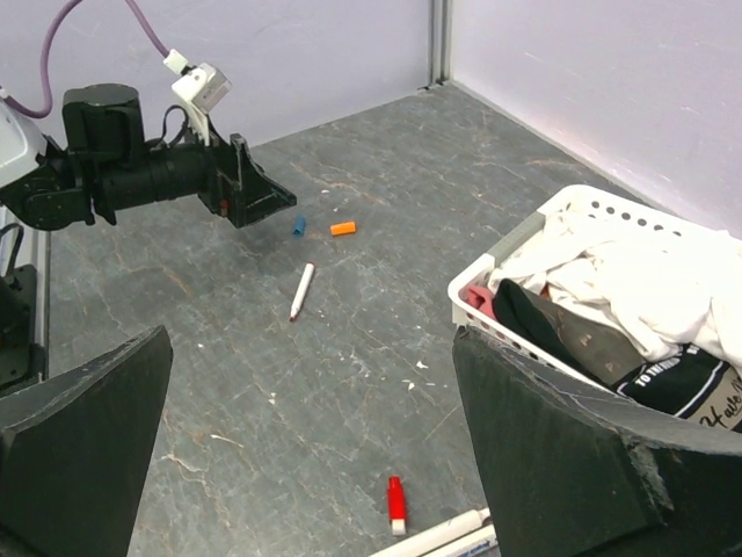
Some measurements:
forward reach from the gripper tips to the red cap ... 1.3 inches
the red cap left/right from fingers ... Right 2.4 inches
